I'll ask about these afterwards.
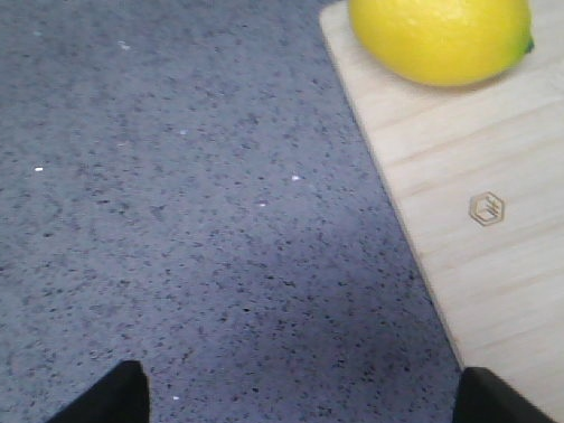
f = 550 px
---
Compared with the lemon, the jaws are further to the left in the image.
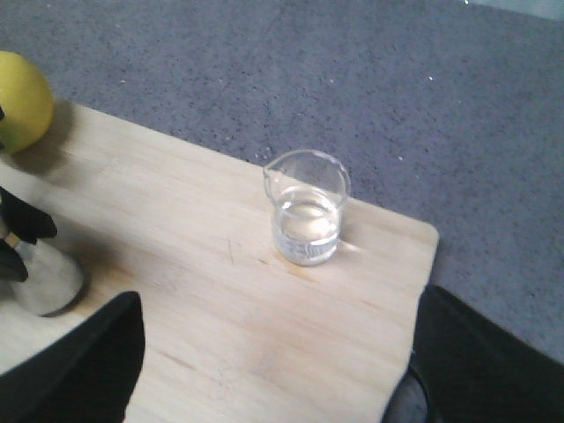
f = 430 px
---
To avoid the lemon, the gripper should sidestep right.
